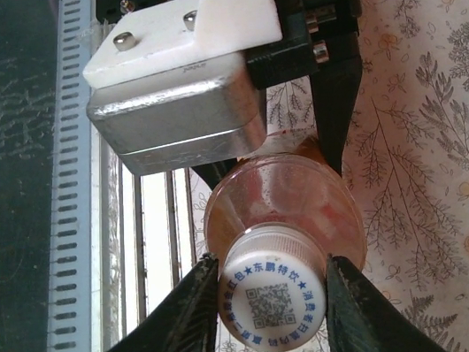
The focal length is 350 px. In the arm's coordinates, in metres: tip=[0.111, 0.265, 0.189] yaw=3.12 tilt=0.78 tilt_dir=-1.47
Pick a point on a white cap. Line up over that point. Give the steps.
White cap: at (271, 294)
Going straight down, the gripper lands at: (271, 275)
Gap right in the picture ≈ 0.000 m
Gap up in the picture ≈ -0.005 m
Picture right, in the arm's axes = (cos(yaw), sin(yaw)) = (cos(3.12), sin(3.12)) = (-1.000, 0.022)
Picture up, in the arm's axes = (-sin(yaw), cos(yaw)) = (-0.022, -1.000)
Move = gap right * picture right + gap up * picture up = 0.000 * (-1.000, 0.022) + (-0.005) * (-0.022, -1.000) = (0.000, 0.005) m
Target = tip + move = (0.111, 0.265) + (0.000, 0.005) = (0.111, 0.270) m
Length of the move = sqrt(0.000^2 + 0.005^2) = 0.005 m
Lined up before moving (within 0.02 m)? 0.005 < 0.02, so yes
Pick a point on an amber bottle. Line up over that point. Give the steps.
Amber bottle: at (285, 204)
Going straight down, the gripper lands at: (271, 275)
Gap right in the picture ≈ 0.003 m
Gap up in the picture ≈ 0.023 m
Picture right, in the arm's axes = (cos(yaw), sin(yaw)) = (cos(3.12), sin(3.12)) = (-1.000, 0.022)
Picture up, in the arm's axes = (-sin(yaw), cos(yaw)) = (-0.022, -1.000)
Move = gap right * picture right + gap up * picture up = 0.003 * (-1.000, 0.022) + 0.023 * (-0.022, -1.000) = (-0.004, -0.023) m
Target = tip + move = (0.111, 0.265) + (-0.004, -0.023) = (0.107, 0.242) m
Length of the move = sqrt((-0.004)^2 + (-0.023)^2) = 0.023 m
Lined up before moving (within 0.02 m)? 0.023 >= 0.02, so no
